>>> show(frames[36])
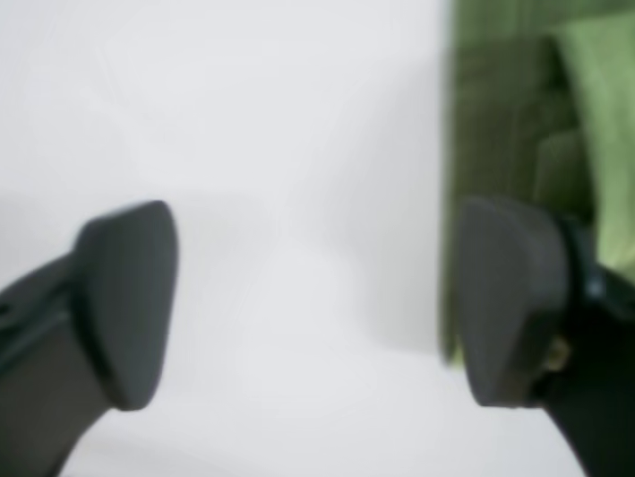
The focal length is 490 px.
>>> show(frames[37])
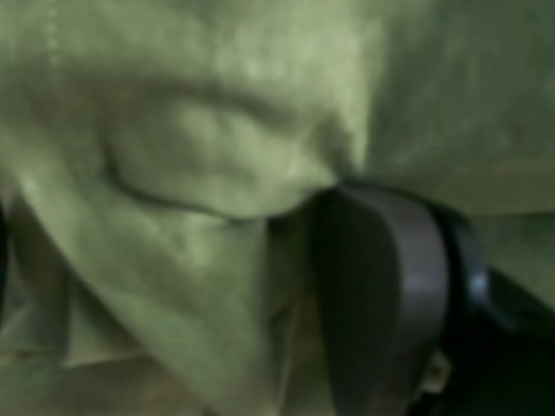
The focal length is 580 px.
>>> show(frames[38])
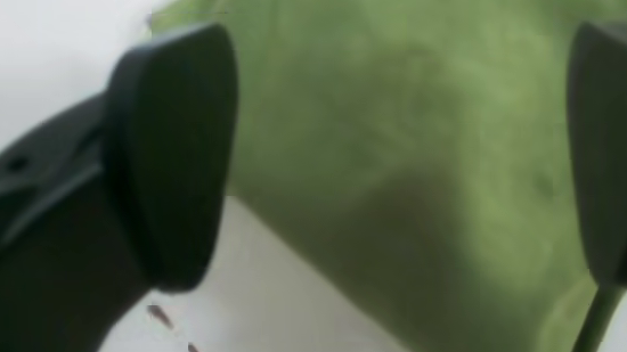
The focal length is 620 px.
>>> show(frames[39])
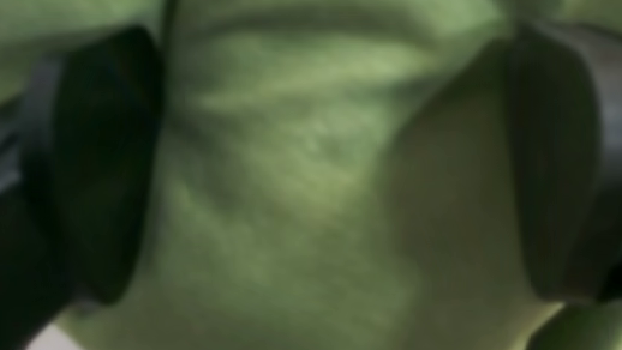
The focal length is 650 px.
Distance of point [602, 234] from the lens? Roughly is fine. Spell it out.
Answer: Eight centimetres
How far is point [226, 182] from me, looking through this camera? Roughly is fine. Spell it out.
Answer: Eleven centimetres
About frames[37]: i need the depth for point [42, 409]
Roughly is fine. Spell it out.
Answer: Eleven centimetres
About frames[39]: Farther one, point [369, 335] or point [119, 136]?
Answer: Point [369, 335]
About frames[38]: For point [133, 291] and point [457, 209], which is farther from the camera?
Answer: Point [457, 209]
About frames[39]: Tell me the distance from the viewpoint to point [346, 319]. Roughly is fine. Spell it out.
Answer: Twelve centimetres
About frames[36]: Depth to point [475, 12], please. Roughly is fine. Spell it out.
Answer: Seventeen centimetres
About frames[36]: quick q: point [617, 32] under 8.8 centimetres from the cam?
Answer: Nope
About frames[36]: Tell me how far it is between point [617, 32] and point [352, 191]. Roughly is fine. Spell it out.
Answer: Ten centimetres
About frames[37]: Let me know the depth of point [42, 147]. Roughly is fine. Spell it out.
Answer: Nine centimetres
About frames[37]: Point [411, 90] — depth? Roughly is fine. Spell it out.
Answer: Eleven centimetres
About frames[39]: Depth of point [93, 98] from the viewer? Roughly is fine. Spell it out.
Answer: Nine centimetres
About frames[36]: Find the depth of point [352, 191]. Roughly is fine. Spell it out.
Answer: Nineteen centimetres
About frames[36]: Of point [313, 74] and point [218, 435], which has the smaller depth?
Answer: Point [313, 74]
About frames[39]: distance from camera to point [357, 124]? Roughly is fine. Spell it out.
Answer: Ten centimetres
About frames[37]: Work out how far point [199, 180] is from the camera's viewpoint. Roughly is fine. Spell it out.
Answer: Ten centimetres
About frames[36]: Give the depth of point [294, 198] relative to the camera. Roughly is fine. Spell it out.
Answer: Twenty centimetres
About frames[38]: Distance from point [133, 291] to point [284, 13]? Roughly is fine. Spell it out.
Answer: Twelve centimetres
